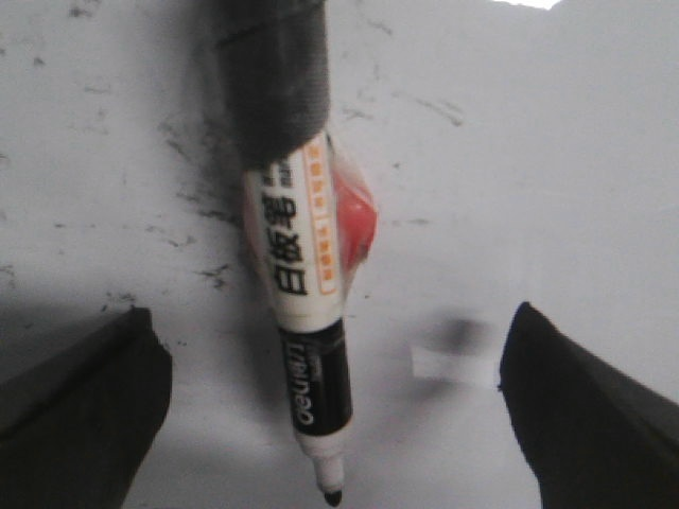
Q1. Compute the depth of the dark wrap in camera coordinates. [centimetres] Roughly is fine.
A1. 9cm

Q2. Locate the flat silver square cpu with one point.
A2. I can't tell, because I don't see any flat silver square cpu.

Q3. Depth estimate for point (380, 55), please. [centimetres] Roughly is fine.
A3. 11cm

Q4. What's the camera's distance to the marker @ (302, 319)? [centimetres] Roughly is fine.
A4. 10cm

